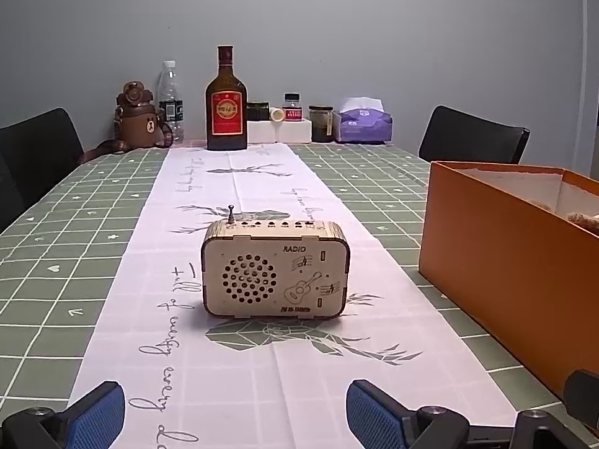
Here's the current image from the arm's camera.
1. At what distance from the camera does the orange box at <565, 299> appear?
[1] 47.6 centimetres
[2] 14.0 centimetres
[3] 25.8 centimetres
[3] 25.8 centimetres
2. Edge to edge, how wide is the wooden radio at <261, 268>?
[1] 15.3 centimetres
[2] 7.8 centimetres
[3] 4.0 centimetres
[2] 7.8 centimetres
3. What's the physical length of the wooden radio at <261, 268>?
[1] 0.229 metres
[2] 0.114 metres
[2] 0.114 metres
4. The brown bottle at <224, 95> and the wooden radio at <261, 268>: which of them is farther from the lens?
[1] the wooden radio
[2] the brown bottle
[2] the brown bottle
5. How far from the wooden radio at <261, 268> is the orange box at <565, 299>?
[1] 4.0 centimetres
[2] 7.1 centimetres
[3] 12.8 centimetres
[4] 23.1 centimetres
[4] 23.1 centimetres
